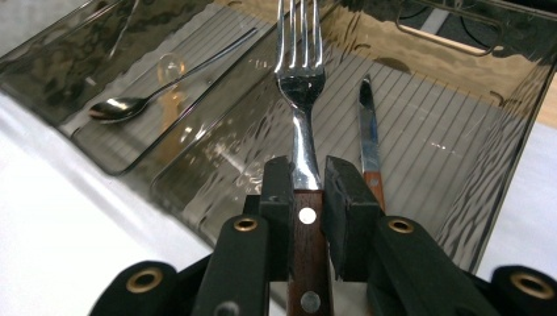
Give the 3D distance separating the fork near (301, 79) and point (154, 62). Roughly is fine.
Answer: 262 mm
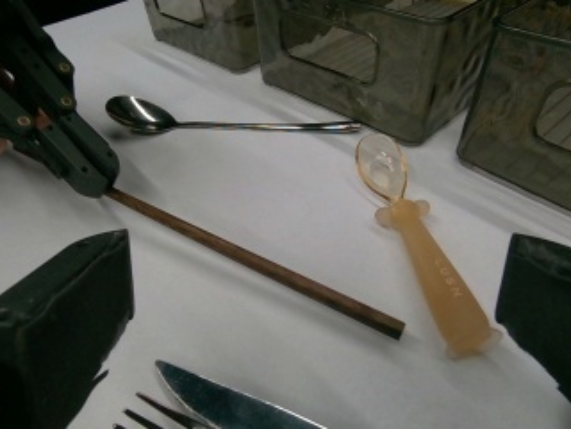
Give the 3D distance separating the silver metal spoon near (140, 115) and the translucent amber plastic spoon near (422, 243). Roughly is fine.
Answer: 214 mm
